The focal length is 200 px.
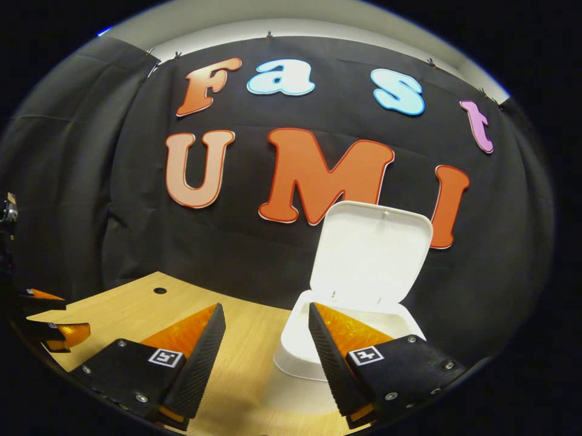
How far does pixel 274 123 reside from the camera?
0.493m

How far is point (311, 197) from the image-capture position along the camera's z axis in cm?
51.3

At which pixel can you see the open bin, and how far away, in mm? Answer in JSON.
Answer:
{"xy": [298, 352], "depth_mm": 161}

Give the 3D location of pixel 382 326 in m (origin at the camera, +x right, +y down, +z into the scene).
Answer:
(0.178, 0.219, 0.273)

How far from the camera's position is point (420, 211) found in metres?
0.477

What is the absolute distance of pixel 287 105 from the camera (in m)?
0.478

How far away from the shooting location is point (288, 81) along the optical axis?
0.465 meters

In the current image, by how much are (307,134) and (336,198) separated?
0.695 feet

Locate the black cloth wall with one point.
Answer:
(86, 181)

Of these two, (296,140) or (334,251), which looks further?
(296,140)

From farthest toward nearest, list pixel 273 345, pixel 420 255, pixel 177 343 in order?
pixel 273 345
pixel 420 255
pixel 177 343

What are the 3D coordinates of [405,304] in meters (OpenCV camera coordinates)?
(0.436, 0.350, 0.553)

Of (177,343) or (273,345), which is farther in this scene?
(273,345)

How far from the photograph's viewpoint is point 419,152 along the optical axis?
44.0cm

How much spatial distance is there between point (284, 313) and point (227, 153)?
2.124 feet

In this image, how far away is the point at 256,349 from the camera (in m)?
0.405

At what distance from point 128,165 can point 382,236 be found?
0.846 metres

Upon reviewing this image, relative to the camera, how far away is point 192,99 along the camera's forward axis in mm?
526

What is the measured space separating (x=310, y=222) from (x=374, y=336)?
448 millimetres
